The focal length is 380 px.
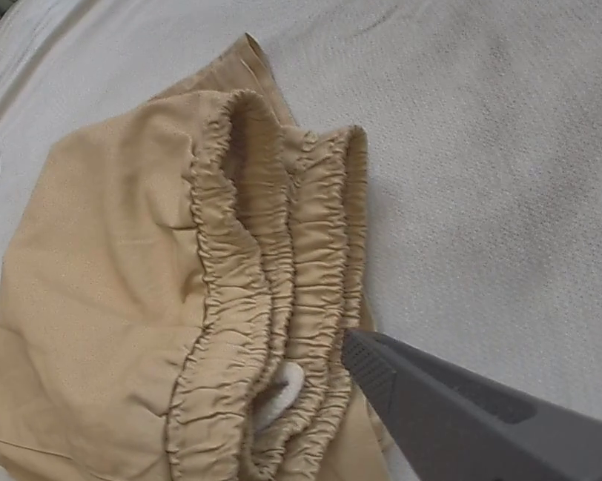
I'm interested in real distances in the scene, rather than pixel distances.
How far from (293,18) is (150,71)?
0.140 meters

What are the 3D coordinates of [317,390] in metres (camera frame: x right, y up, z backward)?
(0.008, -0.053, -0.142)

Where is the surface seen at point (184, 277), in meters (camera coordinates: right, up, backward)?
(-0.051, -0.018, -0.169)

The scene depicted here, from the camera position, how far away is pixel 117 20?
1.200 feet

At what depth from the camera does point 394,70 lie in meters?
0.184

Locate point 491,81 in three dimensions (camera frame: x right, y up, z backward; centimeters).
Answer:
(8.7, 6.2, -15.9)

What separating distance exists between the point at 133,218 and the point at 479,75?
18.3cm

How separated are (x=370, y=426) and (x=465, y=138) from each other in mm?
114

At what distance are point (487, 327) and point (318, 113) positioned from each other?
126mm

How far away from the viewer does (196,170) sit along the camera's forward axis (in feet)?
0.509

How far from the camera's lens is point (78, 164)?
0.231 metres

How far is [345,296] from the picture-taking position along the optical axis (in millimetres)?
155

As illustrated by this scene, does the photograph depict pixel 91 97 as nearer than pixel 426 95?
No

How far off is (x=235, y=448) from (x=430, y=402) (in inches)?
2.50

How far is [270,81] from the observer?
21.4 centimetres

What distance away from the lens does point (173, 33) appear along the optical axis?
0.963 ft

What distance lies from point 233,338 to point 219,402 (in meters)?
0.029

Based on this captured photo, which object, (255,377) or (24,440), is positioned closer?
(255,377)

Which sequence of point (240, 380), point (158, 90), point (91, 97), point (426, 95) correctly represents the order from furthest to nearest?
point (91, 97) > point (158, 90) > point (426, 95) > point (240, 380)

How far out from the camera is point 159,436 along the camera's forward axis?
0.117 metres

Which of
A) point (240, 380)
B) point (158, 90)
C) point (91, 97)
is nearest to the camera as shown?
point (240, 380)

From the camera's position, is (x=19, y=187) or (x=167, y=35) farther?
(x=19, y=187)

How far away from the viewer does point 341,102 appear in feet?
0.636
